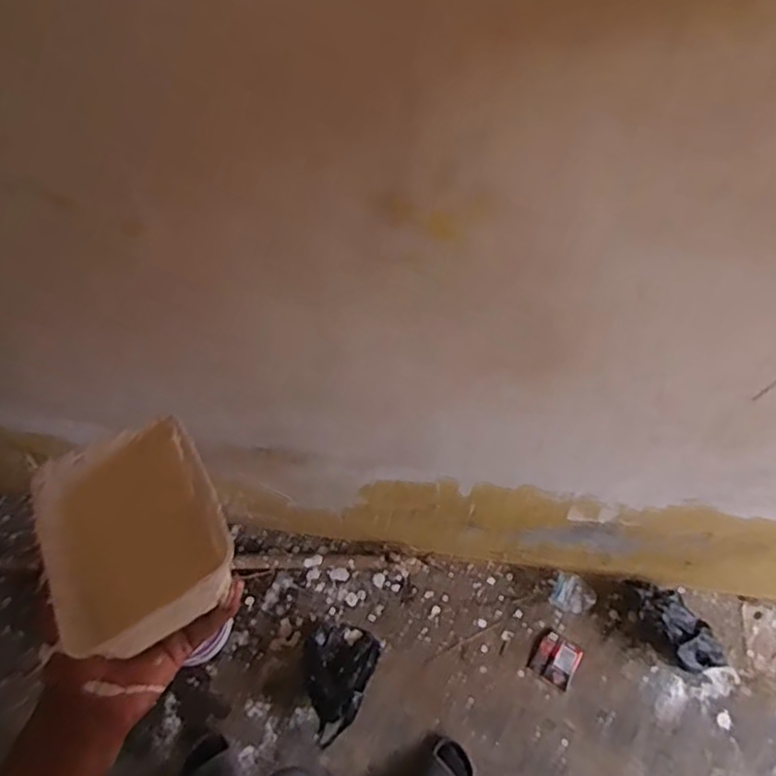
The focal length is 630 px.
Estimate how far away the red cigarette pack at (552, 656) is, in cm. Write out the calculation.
Edges: (534, 644), (576, 672)
Real span ~ 10.5 cm
Apparent span = sqrt((576 - 534)**2 + (672 - 644)**2) = 50 px
Depth = focal length * real span / apparent span = 630 * 10.5 / 50 = 132.3 cm
